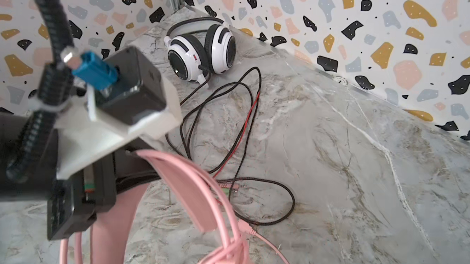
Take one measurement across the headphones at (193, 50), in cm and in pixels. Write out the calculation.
Actual span: about 15.2 cm
Opposite edges: (169, 62), (231, 33)
Span in pixels = sqrt((231 - 169)^2 + (62 - 33)^2) = 68 px
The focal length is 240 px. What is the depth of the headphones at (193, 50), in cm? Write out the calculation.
Depth = focal length * actual span / span in pixels = 240 * 15.2 / 68 = 53.6 cm
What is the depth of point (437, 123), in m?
0.532
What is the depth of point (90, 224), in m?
0.179
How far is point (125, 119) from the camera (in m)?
0.141
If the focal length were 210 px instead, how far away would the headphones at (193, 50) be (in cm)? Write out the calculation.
Depth = focal length * actual span / span in pixels = 210 * 15.2 / 68 = 46.9 cm
